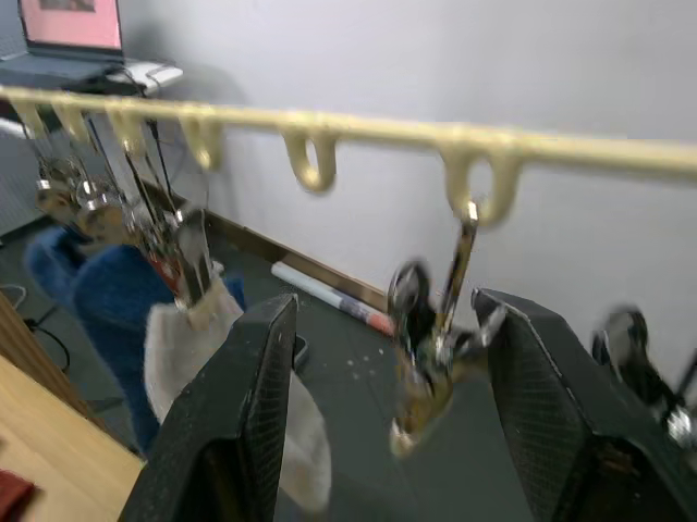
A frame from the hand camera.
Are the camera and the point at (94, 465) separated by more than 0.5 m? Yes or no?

no

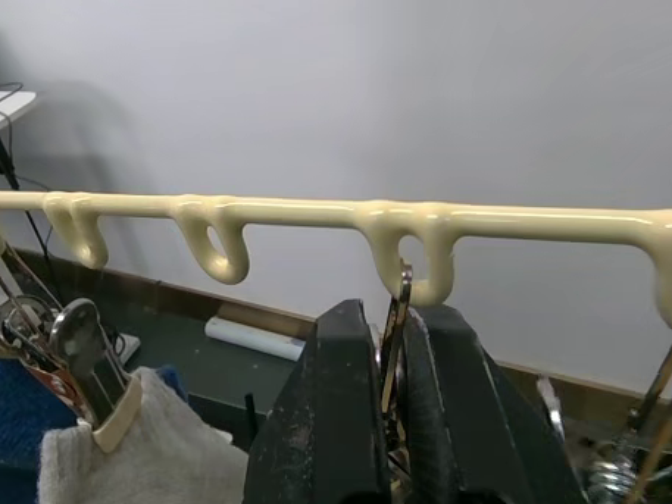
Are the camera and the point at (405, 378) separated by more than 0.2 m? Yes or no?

no

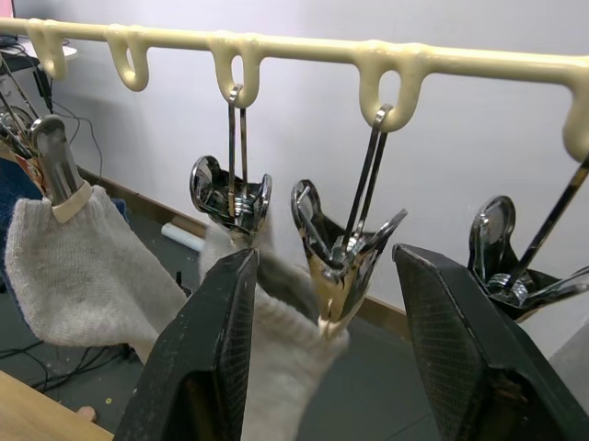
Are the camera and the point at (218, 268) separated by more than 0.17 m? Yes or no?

no

